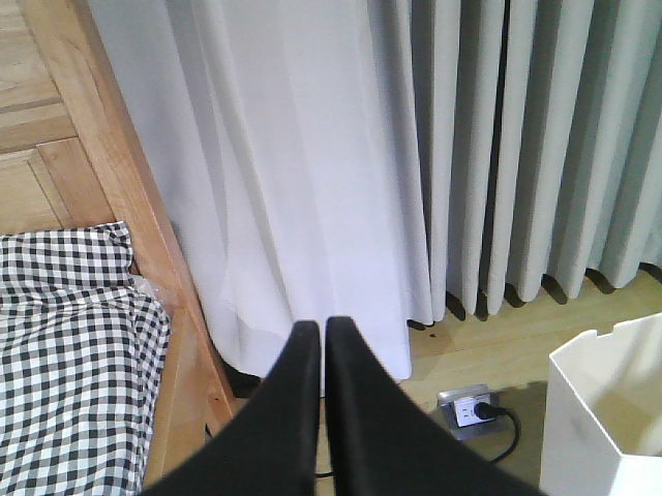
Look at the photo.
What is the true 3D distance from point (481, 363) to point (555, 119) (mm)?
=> 594
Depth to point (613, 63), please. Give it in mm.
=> 1000
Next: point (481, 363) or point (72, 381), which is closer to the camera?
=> point (72, 381)
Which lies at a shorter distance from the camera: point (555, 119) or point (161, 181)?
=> point (161, 181)
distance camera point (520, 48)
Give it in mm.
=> 950
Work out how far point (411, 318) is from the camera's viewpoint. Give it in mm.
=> 1331
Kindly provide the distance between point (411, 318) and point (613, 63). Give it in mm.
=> 727
